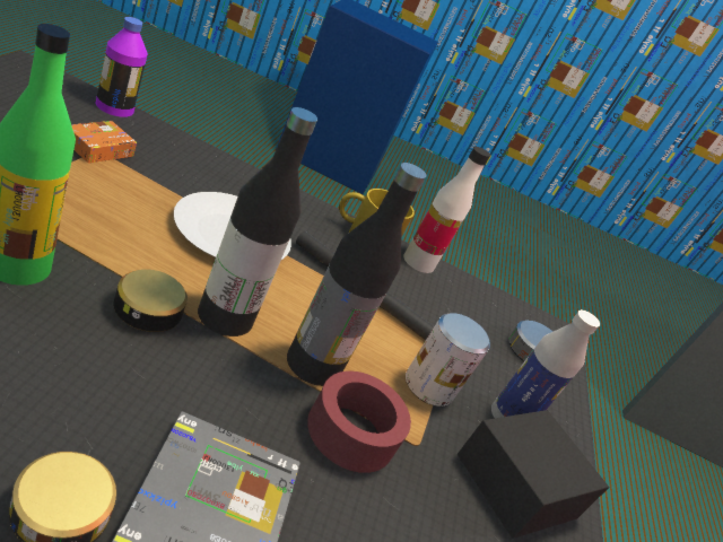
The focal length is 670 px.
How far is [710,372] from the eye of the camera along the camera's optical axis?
85.82 inches

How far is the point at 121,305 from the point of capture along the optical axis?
30.89 inches

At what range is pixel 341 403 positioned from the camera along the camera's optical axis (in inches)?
32.57

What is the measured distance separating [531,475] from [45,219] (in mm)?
623

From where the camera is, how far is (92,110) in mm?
1167

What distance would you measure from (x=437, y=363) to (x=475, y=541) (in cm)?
21.7

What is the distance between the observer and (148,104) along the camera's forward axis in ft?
9.020

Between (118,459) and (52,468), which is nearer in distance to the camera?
(52,468)

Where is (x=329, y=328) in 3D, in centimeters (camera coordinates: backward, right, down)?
(-79.7, -3.8, 6.8)

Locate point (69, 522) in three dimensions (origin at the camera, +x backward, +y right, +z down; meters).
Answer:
(-0.547, -0.243, 0.210)

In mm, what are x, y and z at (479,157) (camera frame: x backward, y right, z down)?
(-1080, 187, -180)

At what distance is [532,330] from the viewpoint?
43.64 inches

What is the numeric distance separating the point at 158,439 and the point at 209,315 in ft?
0.635

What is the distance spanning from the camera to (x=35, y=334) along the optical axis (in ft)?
2.391

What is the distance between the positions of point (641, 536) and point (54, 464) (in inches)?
69.76

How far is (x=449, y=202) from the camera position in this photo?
1.113 meters

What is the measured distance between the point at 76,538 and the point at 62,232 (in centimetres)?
46.0

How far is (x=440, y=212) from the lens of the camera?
1126 mm

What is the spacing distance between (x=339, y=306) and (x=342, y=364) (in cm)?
9.7
